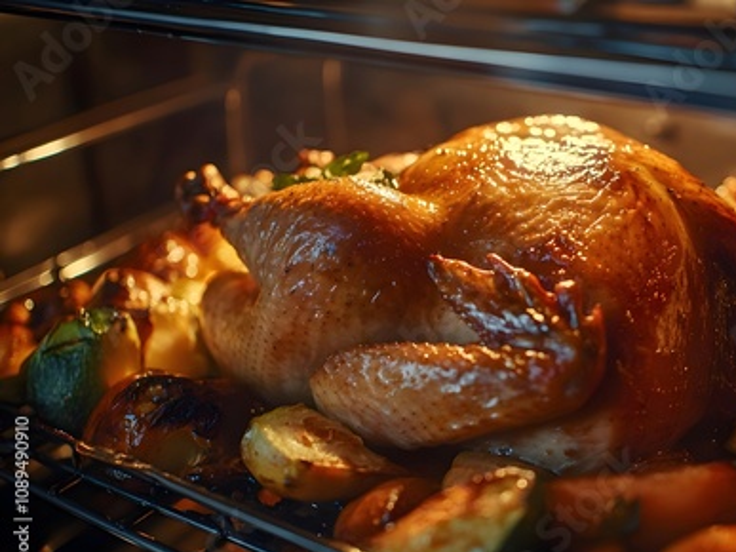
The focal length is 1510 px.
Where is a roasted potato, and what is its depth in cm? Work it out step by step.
Location: (310, 455)
Opposite edges: (242, 438), (402, 474)
Span in the image = √((402 − 242)² + (474 − 438)²) = 164 px
True span ≈ 6.6 cm
Distance from the camera = focal length × true span ÷ span in the image = 1510 × 6.6 ÷ 164 = 60.8 cm
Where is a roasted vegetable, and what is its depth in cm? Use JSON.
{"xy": [655, 505], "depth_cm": 56.3}
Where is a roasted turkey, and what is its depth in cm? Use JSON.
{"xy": [510, 299], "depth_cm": 58.5}
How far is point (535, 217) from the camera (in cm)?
62.3
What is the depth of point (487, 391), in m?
0.585
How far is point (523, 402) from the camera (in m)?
0.582
